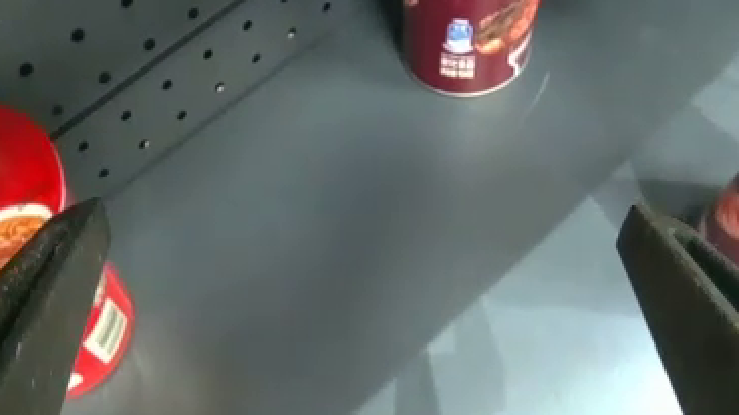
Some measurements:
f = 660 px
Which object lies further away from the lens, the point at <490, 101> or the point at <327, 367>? The point at <490, 101>.
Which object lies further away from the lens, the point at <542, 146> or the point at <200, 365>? The point at <542, 146>.
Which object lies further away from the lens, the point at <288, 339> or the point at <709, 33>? The point at <709, 33>.
